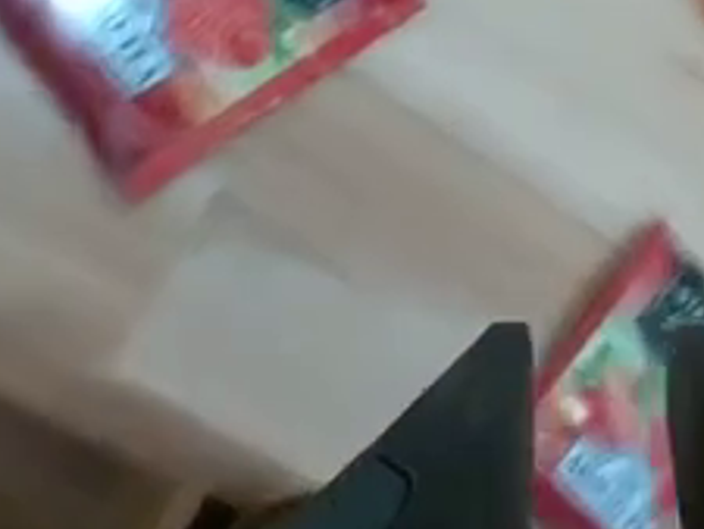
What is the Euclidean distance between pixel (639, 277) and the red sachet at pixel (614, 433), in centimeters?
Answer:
The distance is about 3.7 centimeters.
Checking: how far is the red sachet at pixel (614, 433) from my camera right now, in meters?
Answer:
0.230 meters or so.
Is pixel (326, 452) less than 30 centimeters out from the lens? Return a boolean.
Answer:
true
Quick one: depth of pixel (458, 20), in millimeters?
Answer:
Maybe 225 millimeters.
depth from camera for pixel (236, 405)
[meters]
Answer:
Depth: 0.209 meters.
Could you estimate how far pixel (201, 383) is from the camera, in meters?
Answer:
It's roughly 0.207 meters from the lens.
